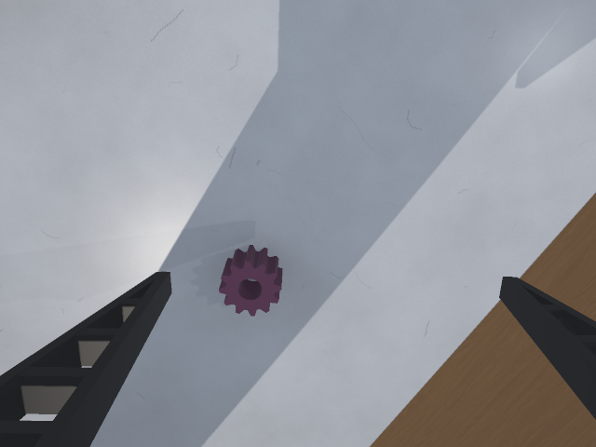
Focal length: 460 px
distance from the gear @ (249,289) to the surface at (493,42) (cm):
18
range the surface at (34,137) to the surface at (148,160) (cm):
6
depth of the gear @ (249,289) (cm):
26
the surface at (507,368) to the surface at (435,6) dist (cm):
116
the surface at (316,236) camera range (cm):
26
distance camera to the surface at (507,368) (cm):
117
